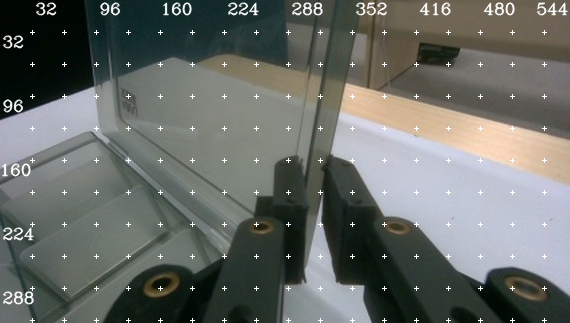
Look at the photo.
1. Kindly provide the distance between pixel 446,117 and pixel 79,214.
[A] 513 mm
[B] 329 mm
B
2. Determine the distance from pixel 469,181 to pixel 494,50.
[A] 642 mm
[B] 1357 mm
B
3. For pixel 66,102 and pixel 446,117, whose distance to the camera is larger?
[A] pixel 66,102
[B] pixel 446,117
A
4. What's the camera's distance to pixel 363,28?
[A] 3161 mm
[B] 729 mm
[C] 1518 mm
C
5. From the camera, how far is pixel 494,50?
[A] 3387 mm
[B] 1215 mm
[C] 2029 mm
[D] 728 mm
B
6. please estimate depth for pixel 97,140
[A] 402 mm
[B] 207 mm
B
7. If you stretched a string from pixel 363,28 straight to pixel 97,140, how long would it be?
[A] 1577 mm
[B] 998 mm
A
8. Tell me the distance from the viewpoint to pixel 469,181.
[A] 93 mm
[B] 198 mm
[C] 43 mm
B
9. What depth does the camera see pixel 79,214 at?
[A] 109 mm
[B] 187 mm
B
